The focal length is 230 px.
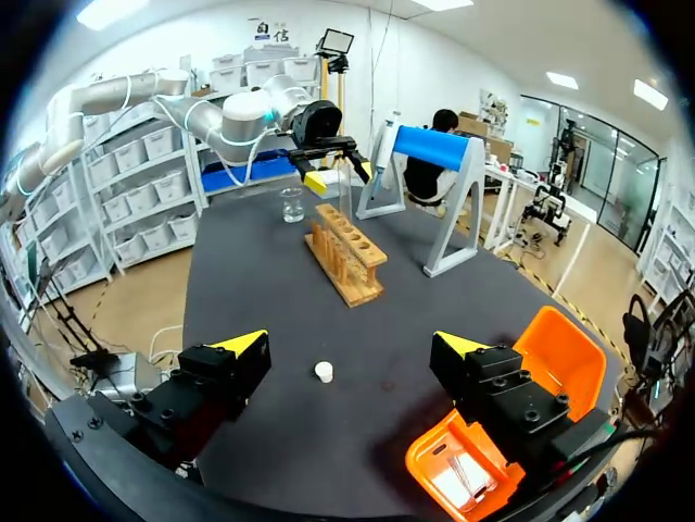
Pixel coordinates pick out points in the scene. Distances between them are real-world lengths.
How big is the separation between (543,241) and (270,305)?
2.991 metres

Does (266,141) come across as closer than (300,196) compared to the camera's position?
No

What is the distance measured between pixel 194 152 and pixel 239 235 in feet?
4.956

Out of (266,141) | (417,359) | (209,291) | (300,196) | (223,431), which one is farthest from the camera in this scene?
(266,141)

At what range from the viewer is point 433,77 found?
2.497m

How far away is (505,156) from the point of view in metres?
2.890

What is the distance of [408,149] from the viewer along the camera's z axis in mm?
466

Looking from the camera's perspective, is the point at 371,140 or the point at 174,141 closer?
the point at 174,141

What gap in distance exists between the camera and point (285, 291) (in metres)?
0.409

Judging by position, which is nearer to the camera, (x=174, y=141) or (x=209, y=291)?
(x=209, y=291)

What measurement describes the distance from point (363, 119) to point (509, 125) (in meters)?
3.974

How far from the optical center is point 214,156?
6.328 ft

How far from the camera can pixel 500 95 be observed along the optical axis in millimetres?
3150

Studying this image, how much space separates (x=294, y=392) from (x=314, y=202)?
61.4 centimetres

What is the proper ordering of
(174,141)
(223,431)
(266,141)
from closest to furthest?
(223,431) < (174,141) < (266,141)

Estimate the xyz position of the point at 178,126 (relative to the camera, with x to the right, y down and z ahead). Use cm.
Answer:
(-50.3, -36.9, 44.4)

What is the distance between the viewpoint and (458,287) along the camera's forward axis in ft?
1.357

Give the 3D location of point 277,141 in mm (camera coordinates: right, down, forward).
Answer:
(-816, -1224, 2207)

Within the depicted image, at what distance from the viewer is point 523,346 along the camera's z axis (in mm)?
269

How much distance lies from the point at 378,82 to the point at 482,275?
2.858 m

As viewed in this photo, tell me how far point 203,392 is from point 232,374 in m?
0.018

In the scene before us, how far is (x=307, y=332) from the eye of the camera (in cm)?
33.7

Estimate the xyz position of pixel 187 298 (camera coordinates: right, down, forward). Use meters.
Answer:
(-0.338, 0.091, 0.376)
